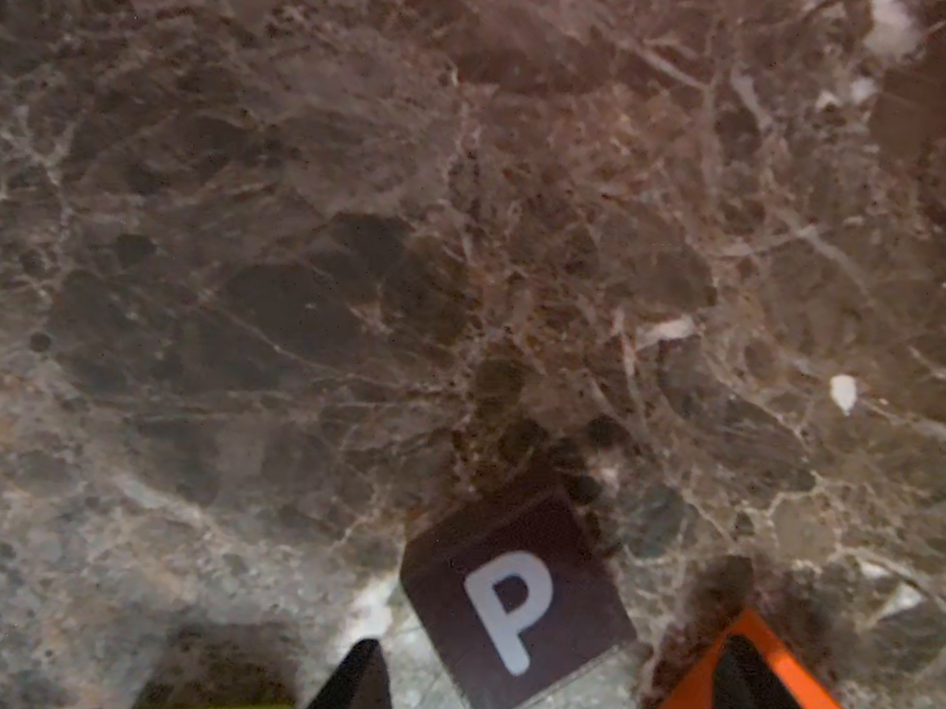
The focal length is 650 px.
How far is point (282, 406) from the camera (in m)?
0.114
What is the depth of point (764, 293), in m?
0.123
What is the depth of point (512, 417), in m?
0.119
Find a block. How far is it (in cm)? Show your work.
Location: (508, 585)
Opposite edges: (432, 643), (594, 554)
Span in the image = sqrt((594 - 432)^2 + (643 - 554)^2) = 185 px
True span: about 2.9 cm
Distance = focal length * true span / span in the image = 650 * 2.9 / 185 = 10.2 cm
